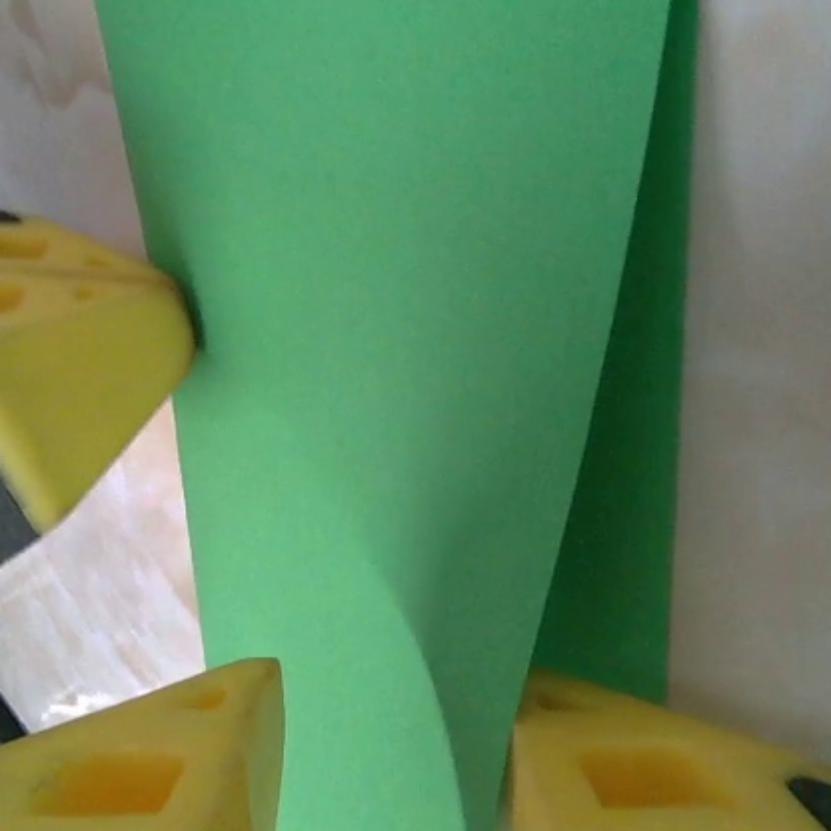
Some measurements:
required gripper move to reach the green paper seen at column 384, row 114:
right: 0.0cm, up: 6.3cm, forward: 2.7cm
